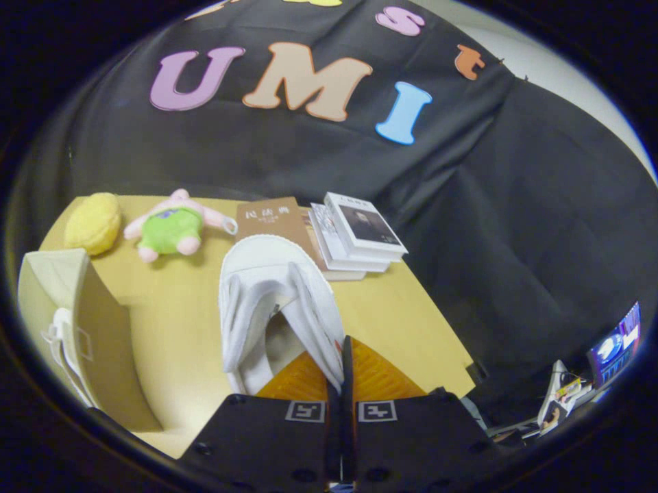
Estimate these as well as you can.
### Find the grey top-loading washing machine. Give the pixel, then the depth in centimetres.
not in the image

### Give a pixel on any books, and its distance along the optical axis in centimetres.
356,236, 51.9 centimetres

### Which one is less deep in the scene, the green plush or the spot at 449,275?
green plush

